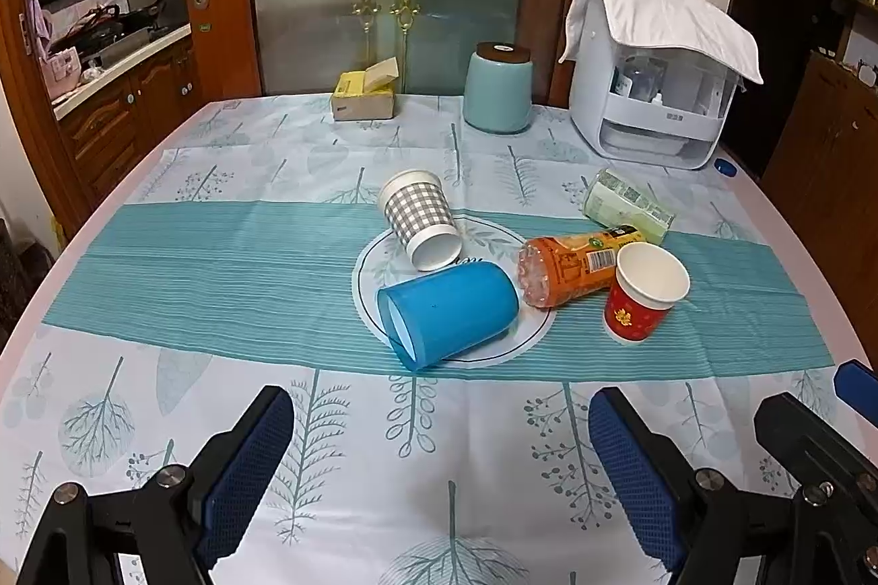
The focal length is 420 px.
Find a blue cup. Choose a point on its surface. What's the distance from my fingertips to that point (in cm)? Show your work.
Where the fingertips would meet: at (434, 390), depth ≈ 13.1 cm
Blue cup: at (436, 315), depth ≈ 30.7 cm
Forward = object depth − fingertip depth = 30.7 − 13.1 = 17.6 cm
Right of the fingertips ≈ 0.1 cm
Down from the fingertips ≈ -1.0 cm
Straight-line distance = √(forward² + right² + down²) = √(17.6² + 0.1² + (-1.0)²) = 17.6 cm
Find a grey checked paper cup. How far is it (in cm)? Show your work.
Position in the image: (413, 202)
Edge pixels: (395, 232), (448, 206)
Size in the image = √((448 − 395)² + (232 − 206)²) = 59 px
Real size ≈ 5.6 cm
Depth = focal length × real size ÷ size in the image = 420 × 5.6 ÷ 59 = 39.9 cm
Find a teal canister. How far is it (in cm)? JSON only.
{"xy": [499, 69], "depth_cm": 55.4}
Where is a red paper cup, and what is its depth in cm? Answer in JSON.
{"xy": [649, 285], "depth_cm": 31.7}
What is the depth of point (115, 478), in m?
0.231
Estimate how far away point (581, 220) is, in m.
0.483
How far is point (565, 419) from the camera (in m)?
0.304
